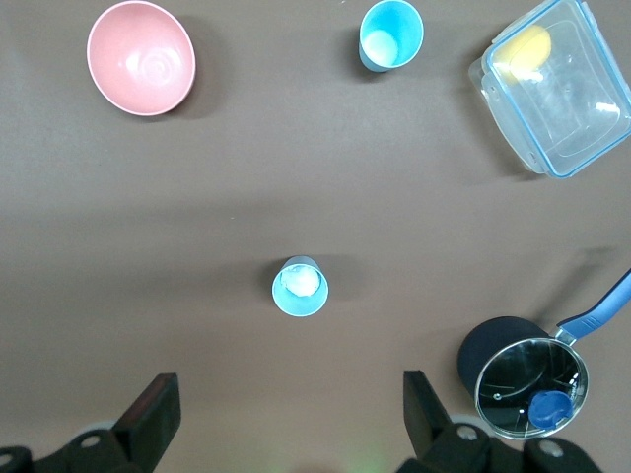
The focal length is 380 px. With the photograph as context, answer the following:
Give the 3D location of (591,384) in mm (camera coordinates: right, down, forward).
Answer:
(477, 256, 659)

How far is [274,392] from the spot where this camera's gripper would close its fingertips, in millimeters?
530

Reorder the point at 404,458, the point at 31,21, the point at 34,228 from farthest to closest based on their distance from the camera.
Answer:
the point at 404,458 > the point at 34,228 > the point at 31,21

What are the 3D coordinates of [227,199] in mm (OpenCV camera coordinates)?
(-136, -58, 572)

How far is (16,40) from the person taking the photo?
20.34 inches

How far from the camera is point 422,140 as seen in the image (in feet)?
1.837

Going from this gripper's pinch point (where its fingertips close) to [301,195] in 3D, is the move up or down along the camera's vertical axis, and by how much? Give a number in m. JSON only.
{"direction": "up", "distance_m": 0.124}

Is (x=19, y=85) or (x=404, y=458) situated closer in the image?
(x=19, y=85)

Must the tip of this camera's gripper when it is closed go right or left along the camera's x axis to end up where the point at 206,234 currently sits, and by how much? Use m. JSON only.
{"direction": "left", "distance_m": 0.159}

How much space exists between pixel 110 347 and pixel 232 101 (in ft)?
1.443

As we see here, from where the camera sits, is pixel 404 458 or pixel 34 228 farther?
pixel 404 458

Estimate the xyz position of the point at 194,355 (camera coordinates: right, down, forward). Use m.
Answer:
(-0.204, 0.194, 0.629)

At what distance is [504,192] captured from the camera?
22.86 inches

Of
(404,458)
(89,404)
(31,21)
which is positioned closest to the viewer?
(31,21)

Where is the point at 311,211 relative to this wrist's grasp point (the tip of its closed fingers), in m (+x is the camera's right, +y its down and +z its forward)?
(0.001, -0.100, 0.416)

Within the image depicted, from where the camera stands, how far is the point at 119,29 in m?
0.488

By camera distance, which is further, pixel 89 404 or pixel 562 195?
pixel 89 404

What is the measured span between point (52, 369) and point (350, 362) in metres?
0.496

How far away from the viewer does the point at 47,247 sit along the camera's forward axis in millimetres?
581

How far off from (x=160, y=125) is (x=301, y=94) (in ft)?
0.681

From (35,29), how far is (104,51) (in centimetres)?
11.6

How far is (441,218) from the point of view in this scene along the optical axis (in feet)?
1.926

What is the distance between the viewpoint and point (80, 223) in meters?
0.574

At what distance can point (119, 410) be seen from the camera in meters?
0.649

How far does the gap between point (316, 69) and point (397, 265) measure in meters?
0.316

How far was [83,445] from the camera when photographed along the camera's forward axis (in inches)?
3.97

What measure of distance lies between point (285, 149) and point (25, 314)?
1.619ft
